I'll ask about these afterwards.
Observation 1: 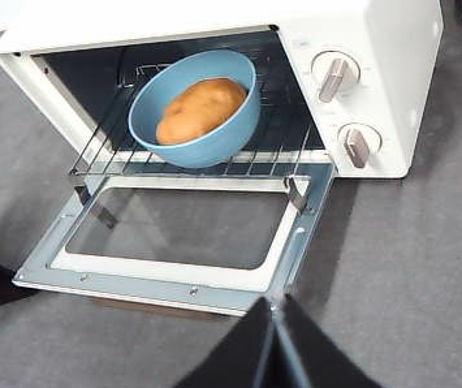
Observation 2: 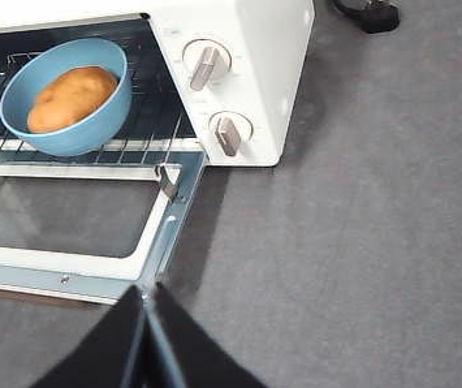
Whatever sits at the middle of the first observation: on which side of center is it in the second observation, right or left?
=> Left
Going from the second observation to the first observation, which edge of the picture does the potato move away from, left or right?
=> Left
